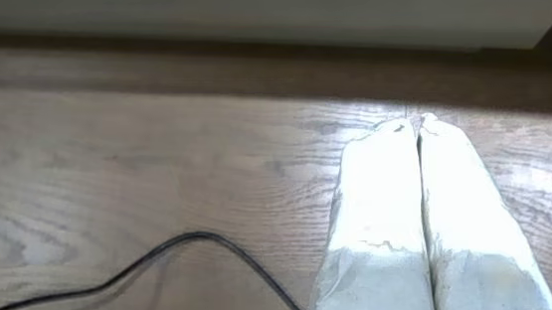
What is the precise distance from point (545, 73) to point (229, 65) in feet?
1.42

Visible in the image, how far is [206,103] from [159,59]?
3.60 inches

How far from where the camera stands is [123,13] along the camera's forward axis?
0.80 meters

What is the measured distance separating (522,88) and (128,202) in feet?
1.80

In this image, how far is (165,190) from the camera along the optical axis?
87.3cm

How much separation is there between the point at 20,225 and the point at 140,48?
284mm

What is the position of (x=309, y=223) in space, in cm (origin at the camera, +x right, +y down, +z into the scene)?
(4.6, 8.9, 83.8)

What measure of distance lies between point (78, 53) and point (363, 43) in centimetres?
39.5

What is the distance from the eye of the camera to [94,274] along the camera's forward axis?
86.4 cm

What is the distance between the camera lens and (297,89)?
0.88m

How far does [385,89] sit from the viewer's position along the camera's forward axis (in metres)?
0.86

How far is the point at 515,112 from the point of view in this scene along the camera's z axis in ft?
2.73

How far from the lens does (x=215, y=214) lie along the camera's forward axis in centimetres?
85.9

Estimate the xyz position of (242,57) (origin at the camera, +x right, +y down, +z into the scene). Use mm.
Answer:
(-44, -133, 895)

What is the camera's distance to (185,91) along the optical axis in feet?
2.94

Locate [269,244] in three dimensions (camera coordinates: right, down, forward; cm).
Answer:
(-0.7, 11.8, 84.2)

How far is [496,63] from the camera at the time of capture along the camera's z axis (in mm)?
846

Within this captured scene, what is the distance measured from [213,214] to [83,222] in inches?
6.77
